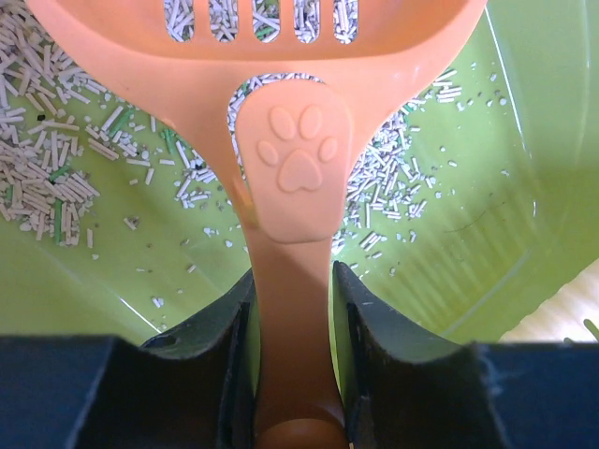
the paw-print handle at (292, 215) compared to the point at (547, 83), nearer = the paw-print handle at (292, 215)
